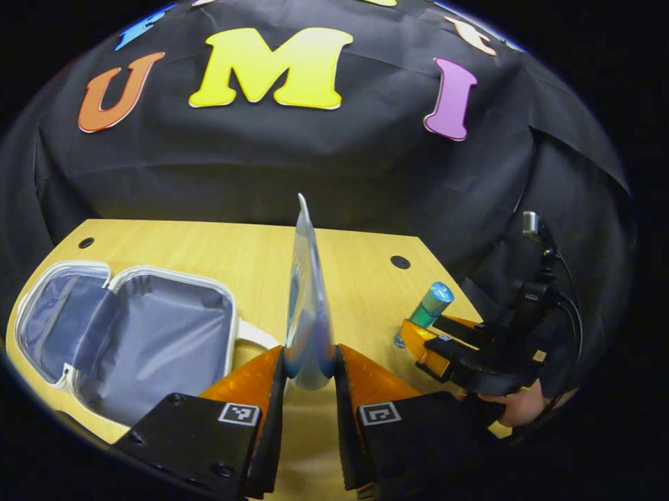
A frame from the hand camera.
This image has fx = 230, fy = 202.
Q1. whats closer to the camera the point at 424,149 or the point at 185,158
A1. point at 185,158

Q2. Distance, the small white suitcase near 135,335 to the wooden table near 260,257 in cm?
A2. 30.8

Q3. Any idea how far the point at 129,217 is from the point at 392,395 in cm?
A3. 75.2

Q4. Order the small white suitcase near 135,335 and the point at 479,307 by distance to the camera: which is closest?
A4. small white suitcase near 135,335

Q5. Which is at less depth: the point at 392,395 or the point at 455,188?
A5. point at 392,395

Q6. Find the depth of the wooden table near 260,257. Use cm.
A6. 45.4

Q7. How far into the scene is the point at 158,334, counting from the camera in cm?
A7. 22.6

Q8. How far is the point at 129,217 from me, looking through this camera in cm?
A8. 44.3

